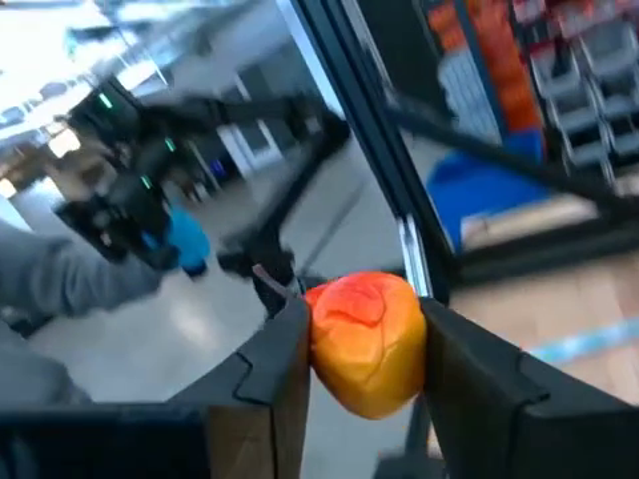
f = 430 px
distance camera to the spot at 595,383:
31.6 cm
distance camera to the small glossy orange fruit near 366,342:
9.0 cm
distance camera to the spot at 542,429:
5.3 cm
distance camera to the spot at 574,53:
174.5 cm
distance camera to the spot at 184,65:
496.4 cm
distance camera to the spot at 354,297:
9.7 cm
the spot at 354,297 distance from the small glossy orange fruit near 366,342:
1.2 cm
